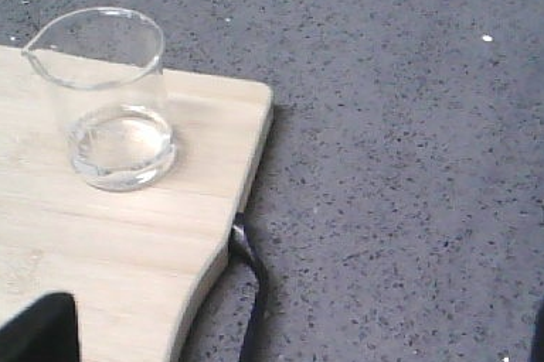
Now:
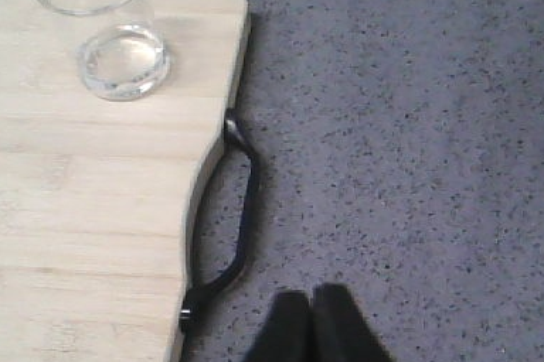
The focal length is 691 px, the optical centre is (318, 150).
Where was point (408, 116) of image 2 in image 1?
[448, 244]
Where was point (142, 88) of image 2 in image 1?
[140, 178]
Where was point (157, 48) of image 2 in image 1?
[165, 134]
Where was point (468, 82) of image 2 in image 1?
[518, 211]
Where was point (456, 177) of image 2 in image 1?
[505, 328]
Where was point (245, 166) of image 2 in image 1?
[250, 284]
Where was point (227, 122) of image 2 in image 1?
[234, 229]
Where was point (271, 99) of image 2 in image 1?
[288, 206]
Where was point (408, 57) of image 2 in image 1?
[449, 174]
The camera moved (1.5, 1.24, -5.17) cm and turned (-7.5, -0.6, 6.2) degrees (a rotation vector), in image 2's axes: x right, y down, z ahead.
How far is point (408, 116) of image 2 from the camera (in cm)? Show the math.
Same point in image 1: (448, 244)
Lens distortion: small
Without the rotation = (448, 244) rotated by (7.5, 0.6, -6.2) degrees = (459, 138)
Parallax in x = 459 - 408 = 51 px
Pixels from centre = 459 - 318 = 141 px
Depth = (focal length * move right - pixels from centre * move ahead) / parallax = (691 * 1.5 - 141 * (-5.17)) / 51 = (1036.5 - (-728.97)) / 51 = 1765.47 / 51 = 34.6 cm
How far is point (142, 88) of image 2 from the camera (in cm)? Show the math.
Same point in image 1: (140, 178)
Lens distortion: small
Without the rotation = (140, 178) rotated by (7.5, 0.6, -6.2) degrees = (147, 106)
Parallax in y = 106 - 88 = 18 px
Pixels from centre = 106 - 150 = -44 px
Depth = (focal length * move down - pixels from centre * move ahead) / parallax = (691 * 1.24 - (-44) * (-5.17)) / 18 = (856.84 - 227.48) / 18 = 629.36 / 18 = 35.0 cm
